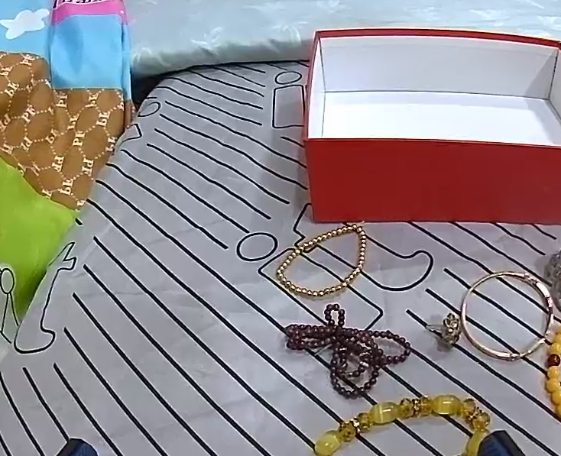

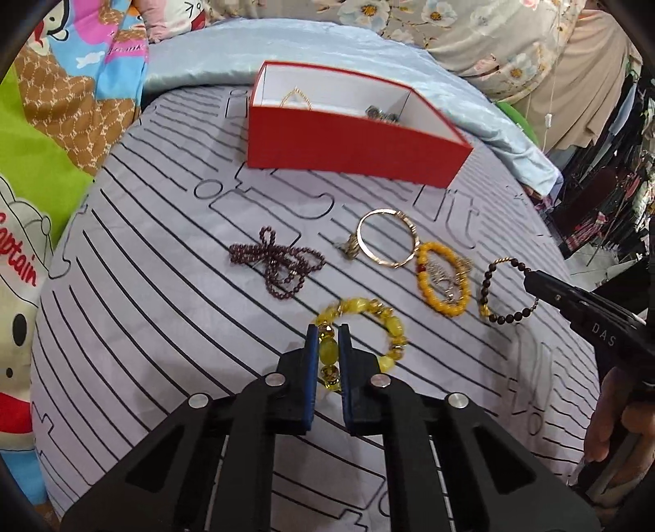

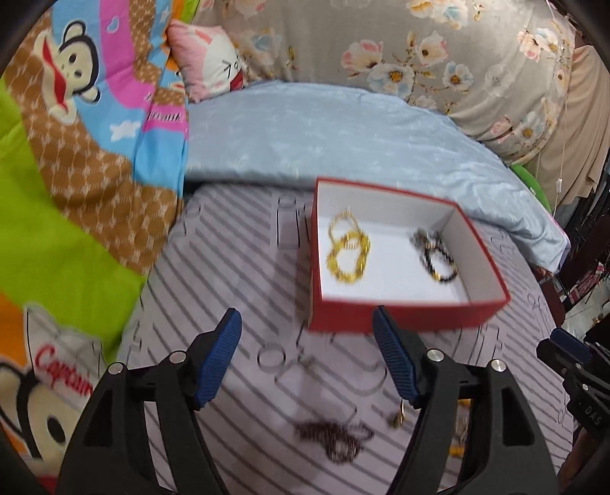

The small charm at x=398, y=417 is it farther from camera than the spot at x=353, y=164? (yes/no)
no
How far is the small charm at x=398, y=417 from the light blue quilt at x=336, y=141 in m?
The actual distance between the small charm at x=398, y=417 and the light blue quilt at x=336, y=141 is close to 0.487m.
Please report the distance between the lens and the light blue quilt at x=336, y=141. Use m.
The distance between the lens and the light blue quilt at x=336, y=141 is 0.461m.
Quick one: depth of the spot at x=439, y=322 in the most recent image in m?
The spot at x=439, y=322 in the most recent image is at a depth of 0.203m.
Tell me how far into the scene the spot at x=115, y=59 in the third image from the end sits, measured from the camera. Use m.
The z-distance from the camera to the spot at x=115, y=59 in the third image from the end is 0.484m.
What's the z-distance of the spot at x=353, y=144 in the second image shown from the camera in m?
The spot at x=353, y=144 in the second image shown sits 0.208m from the camera.
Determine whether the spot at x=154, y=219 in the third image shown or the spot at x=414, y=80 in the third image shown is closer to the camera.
Out of the spot at x=154, y=219 in the third image shown and the spot at x=414, y=80 in the third image shown, closest to the camera is the spot at x=154, y=219 in the third image shown.
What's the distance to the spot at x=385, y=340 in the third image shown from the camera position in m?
From the lens, the spot at x=385, y=340 in the third image shown is about 0.093m away.
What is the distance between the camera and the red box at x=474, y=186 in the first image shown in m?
The distance from the camera to the red box at x=474, y=186 in the first image shown is 0.274m.
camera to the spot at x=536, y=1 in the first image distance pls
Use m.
The distance between the lens and the spot at x=536, y=1 in the first image is 0.527m.
